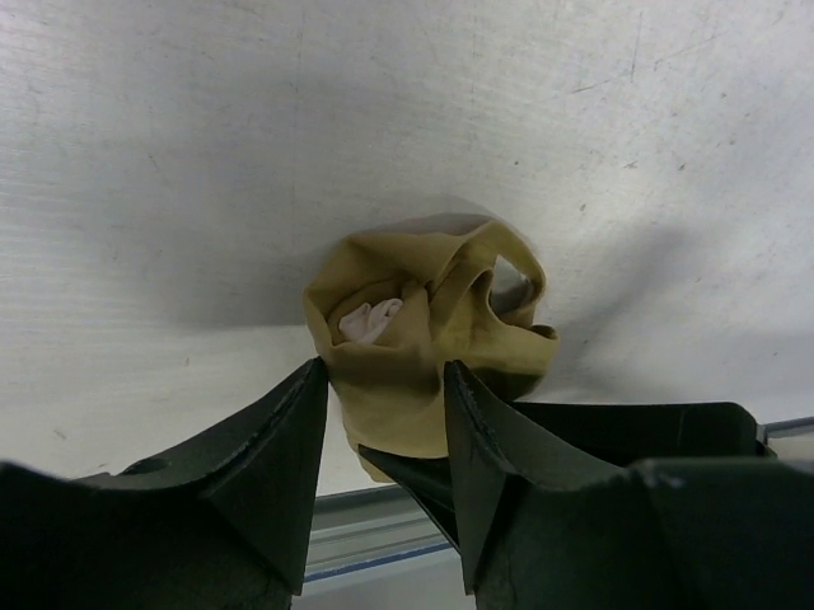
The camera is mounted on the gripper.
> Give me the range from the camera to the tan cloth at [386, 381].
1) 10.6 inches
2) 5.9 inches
2)
